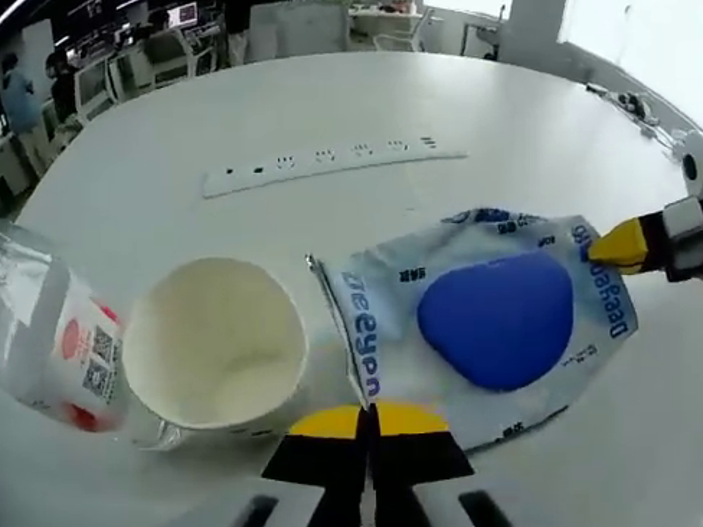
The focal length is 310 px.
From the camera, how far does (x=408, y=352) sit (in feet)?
0.435

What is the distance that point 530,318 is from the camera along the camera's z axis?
15.2 cm

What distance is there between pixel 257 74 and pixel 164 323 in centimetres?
65.9

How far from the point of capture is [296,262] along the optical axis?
8.64 inches

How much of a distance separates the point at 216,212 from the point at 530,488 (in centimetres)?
31.9

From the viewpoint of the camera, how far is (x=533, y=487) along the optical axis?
0.114 metres

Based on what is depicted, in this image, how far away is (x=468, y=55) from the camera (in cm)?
234.6

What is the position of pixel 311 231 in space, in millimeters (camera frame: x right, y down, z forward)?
(-32, -26, 240)

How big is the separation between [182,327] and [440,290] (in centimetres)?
12.4

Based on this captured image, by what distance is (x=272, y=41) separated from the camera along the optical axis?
1091mm

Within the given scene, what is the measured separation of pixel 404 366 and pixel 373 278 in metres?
0.043

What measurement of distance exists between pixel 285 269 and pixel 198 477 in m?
0.153

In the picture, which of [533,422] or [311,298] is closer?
[533,422]

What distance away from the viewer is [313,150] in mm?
322

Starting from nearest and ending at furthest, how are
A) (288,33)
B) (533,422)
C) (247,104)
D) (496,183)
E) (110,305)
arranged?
(533,422) → (110,305) → (496,183) → (247,104) → (288,33)

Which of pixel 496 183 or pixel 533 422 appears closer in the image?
pixel 533 422

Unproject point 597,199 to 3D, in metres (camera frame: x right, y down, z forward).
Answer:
(0.312, -0.084, 0.288)

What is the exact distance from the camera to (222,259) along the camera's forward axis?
11.4cm

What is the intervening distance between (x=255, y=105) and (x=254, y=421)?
475 millimetres

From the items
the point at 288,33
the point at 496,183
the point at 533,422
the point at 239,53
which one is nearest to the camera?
the point at 533,422

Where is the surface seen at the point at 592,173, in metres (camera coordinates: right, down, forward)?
(0.355, -0.137, 0.331)

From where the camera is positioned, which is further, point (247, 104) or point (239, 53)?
point (239, 53)

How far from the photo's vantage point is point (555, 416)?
0.139 meters
